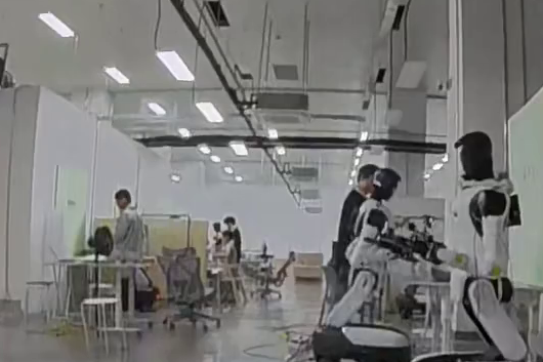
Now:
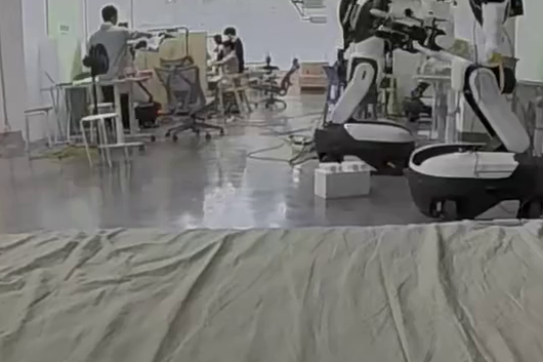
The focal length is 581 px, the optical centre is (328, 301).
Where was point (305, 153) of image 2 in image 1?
[301, 352]
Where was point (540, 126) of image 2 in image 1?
[534, 328]
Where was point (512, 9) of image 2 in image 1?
[510, 220]
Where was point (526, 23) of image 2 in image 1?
[522, 231]
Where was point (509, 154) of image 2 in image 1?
out of view
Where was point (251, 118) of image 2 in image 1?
[247, 309]
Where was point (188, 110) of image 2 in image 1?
[186, 299]
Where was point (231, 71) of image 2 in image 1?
[229, 261]
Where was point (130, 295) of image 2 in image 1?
out of view
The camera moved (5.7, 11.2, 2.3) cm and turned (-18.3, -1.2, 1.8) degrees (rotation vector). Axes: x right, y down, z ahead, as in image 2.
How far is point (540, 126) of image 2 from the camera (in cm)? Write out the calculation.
Match in image 1: (534, 328)
Lens distortion: too large to triangulate
Depth ≈ 407.8 cm
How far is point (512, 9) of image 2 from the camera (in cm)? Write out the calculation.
Match in image 1: (510, 220)
Lens distortion: too large to triangulate
Depth ≈ 252.9 cm
